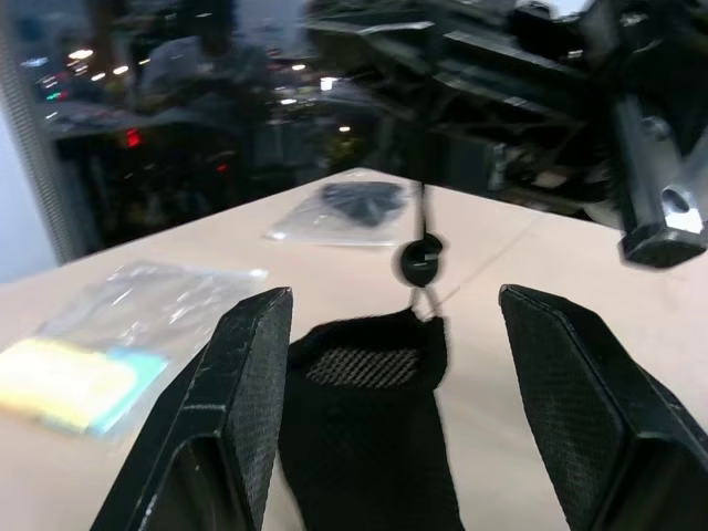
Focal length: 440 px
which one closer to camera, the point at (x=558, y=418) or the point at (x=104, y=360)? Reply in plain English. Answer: The point at (x=558, y=418) is nearer.
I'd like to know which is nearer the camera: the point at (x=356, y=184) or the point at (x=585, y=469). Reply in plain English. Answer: It's the point at (x=585, y=469).
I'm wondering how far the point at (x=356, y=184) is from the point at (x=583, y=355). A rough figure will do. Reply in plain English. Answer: Somewhere around 67 cm.
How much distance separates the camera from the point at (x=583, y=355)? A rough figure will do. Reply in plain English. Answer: I'd estimate 7 cm.
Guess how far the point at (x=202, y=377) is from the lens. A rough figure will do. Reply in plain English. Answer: The camera is 7 cm from the point at (x=202, y=377).
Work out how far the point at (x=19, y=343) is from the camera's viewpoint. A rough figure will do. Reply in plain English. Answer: I'd say 37 cm.
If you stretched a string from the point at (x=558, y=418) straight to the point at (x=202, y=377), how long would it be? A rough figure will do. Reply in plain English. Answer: Around 6 cm, point to point.
